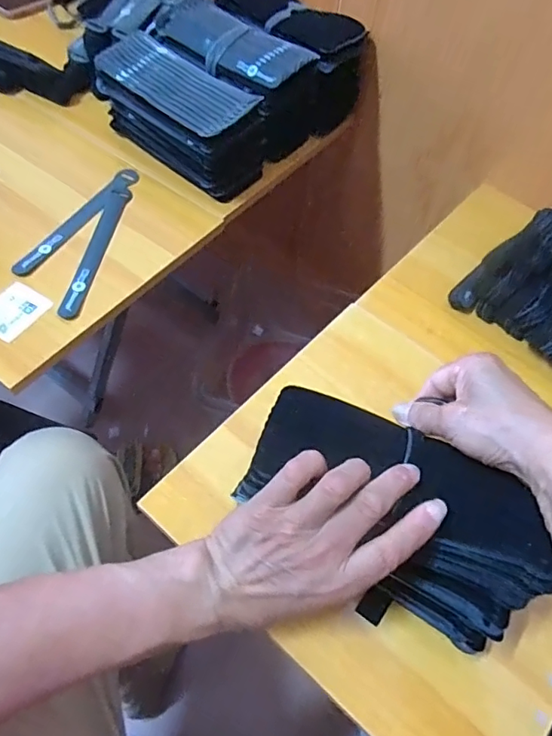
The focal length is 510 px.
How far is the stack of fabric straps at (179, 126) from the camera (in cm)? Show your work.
Endpoints: (96, 56), (262, 171)
Actual size ≈ 24.6 cm
Size in the image = √((262 - 96)² + (171 - 56)²) = 202 px
Depth = focal length × actual size / size in the image = 510 × 24.6 / 202 = 62.1 cm
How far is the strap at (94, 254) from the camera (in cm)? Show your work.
Endpoints: (123, 191), (65, 319)
Actual size ≈ 15.5 cm
Size in the image = √((123 - 65)² + (319 - 191)²) = 141 px
Depth = focal length × actual size / size in the image = 510 × 15.5 / 141 = 56.1 cm
